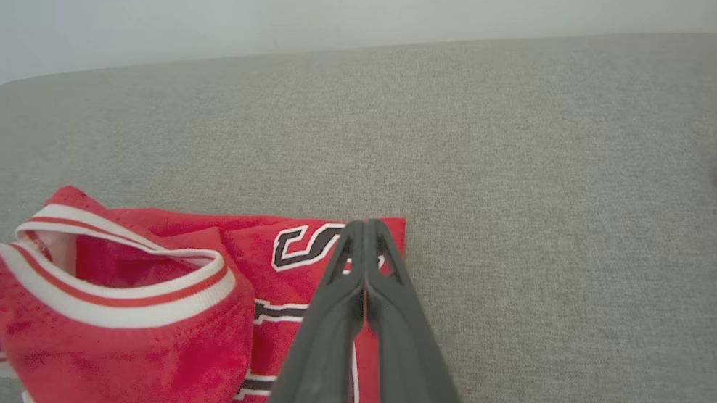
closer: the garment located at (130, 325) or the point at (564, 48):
garment located at (130, 325)
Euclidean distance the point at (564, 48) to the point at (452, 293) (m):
0.288
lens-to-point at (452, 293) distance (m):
0.193
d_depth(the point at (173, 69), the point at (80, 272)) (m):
0.233
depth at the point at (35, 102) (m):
0.426
